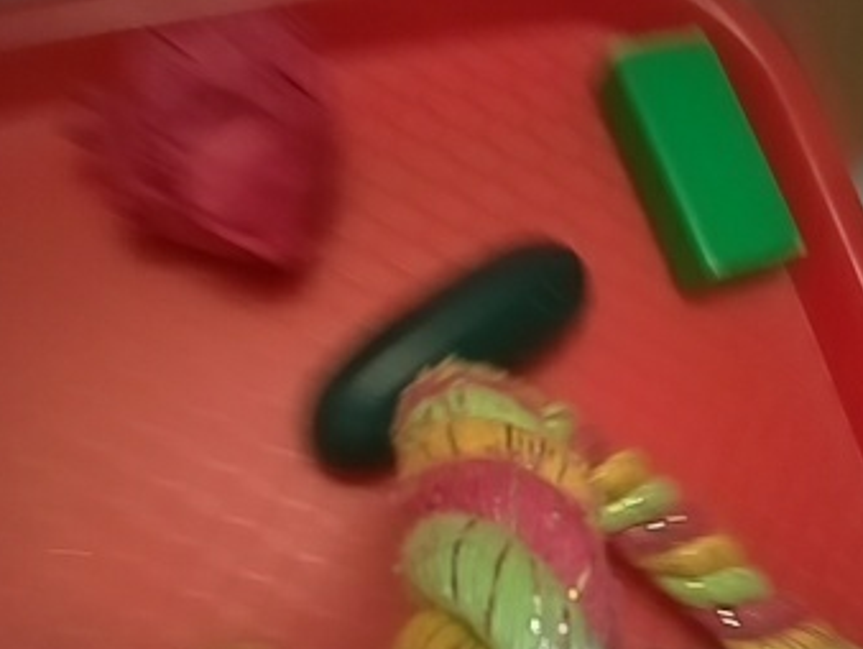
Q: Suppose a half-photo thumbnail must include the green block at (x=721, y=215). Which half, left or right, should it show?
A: right
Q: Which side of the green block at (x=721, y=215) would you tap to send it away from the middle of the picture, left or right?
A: left
